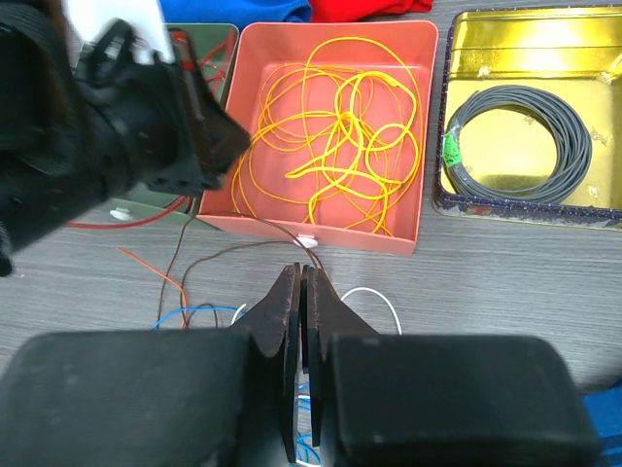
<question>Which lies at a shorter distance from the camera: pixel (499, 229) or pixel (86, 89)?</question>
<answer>pixel (86, 89)</answer>
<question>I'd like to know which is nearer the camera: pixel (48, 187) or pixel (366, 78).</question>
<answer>pixel (48, 187)</answer>
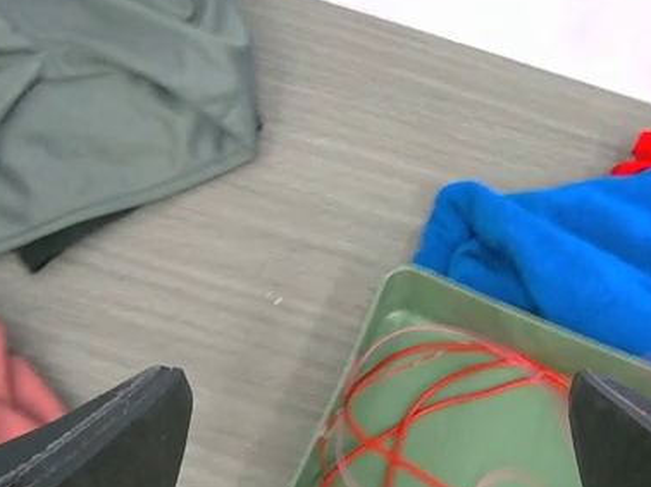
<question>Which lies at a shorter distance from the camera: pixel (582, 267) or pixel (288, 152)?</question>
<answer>pixel (582, 267)</answer>
